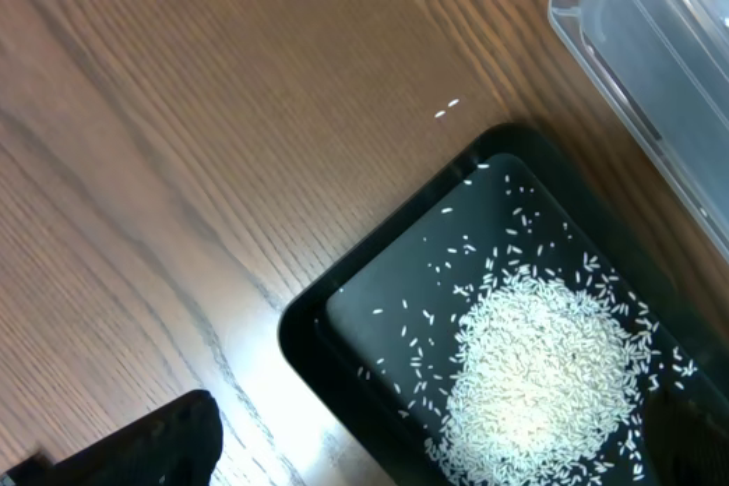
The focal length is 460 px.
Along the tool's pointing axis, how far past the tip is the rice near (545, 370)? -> 152 millimeters.
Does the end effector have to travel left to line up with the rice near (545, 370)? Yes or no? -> No.
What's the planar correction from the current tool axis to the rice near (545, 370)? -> Right by 74 millimeters, then down by 119 millimeters.
